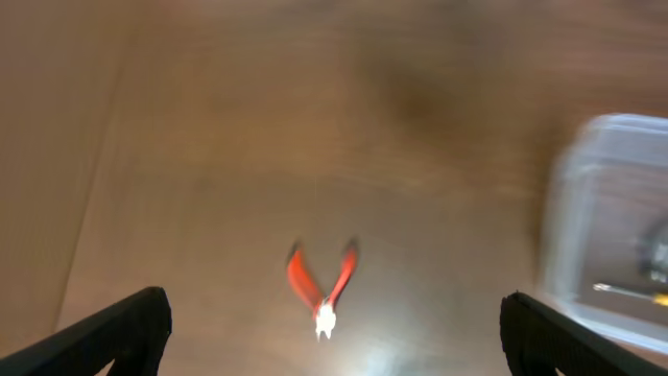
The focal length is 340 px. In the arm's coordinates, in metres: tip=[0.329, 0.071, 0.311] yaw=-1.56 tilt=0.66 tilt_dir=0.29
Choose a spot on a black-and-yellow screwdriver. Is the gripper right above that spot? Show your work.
Black-and-yellow screwdriver: pixel (639, 296)
Going straight down, the gripper lands at: (391, 262)
Offset right in the image ≈ 0.254 m
Offset up in the image ≈ -0.031 m
Image right, in the arm's axes = (cos(yaw), sin(yaw)) = (cos(-1.56), sin(-1.56)) = (0.011, -1.000)
Image up, in the arm's axes = (-sin(yaw), cos(yaw)) = (1.000, 0.011)
Move = offset right × image right + offset up × image up = 0.254 × (0.011, -1.000) + (-0.031) × (1.000, 0.011) = (-0.028, -0.254) m
New position = tip + move = (0.329, 0.071) + (-0.028, -0.254) = (0.301, -0.183) m
Distance to move = √((-0.028)² + (-0.254)²) = 0.256 m
Lined up (within 0.02 m)? 0.256 ≥ 0.02, so no
